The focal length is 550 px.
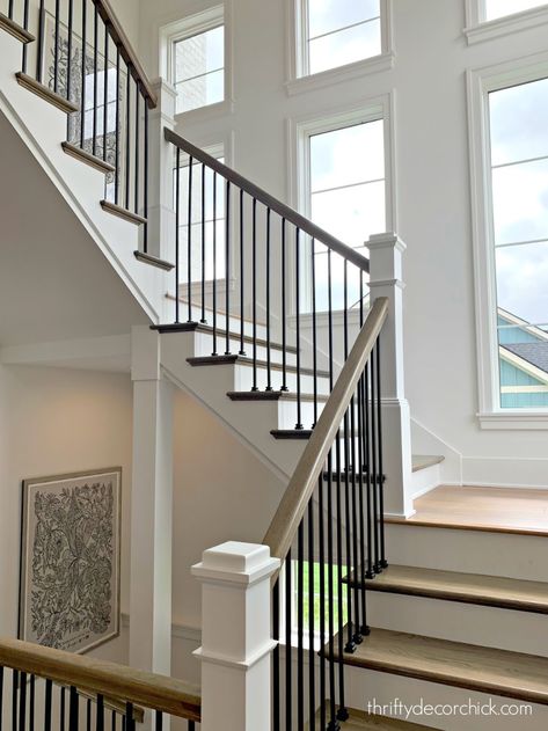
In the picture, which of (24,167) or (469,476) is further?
(469,476)

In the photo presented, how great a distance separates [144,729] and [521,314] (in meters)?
3.27

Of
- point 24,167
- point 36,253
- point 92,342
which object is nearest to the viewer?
point 24,167

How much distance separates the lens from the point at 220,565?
3.92 feet

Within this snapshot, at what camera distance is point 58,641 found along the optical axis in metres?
3.77

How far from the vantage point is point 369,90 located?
160 inches

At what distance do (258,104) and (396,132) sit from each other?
1.29 m

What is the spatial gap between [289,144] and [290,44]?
2.77ft

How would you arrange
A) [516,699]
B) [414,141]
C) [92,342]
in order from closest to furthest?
[516,699] → [92,342] → [414,141]

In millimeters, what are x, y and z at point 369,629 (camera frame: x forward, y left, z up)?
(2094, -363, -1011)

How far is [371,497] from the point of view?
235 cm

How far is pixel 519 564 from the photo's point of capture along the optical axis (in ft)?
6.89

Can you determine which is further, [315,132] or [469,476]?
[315,132]

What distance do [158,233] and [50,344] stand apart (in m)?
1.10

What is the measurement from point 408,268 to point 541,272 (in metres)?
0.85

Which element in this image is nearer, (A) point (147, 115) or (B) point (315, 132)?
(A) point (147, 115)

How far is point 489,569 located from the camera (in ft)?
7.03

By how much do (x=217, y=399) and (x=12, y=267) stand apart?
128 centimetres

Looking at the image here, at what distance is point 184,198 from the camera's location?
5.04m

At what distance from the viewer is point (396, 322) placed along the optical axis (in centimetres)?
248

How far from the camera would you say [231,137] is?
4691mm

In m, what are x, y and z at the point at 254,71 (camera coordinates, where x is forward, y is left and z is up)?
(4.64, 0.17, 2.49)

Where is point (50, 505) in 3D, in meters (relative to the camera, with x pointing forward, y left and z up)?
(3.79, 1.55, -0.97)
